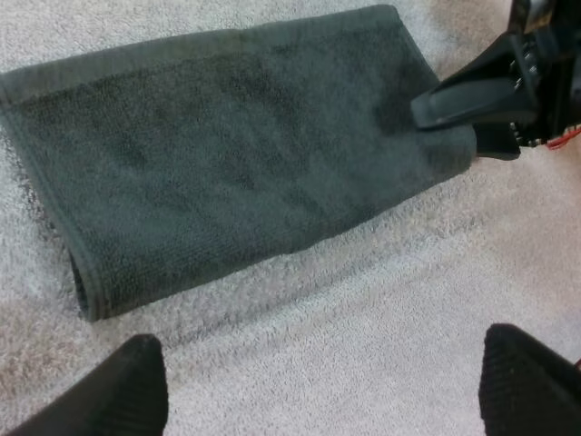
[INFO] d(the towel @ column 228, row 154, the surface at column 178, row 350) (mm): 111
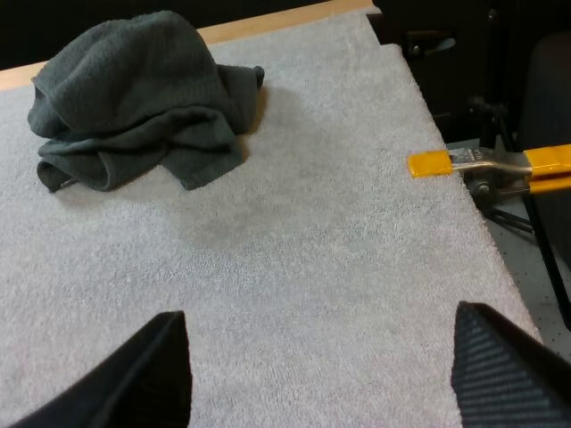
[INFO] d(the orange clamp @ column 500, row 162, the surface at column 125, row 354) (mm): 405
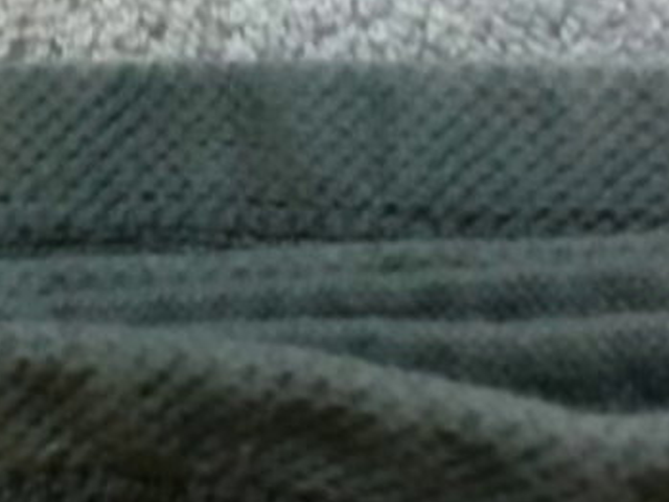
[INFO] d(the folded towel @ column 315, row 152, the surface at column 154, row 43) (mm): 33
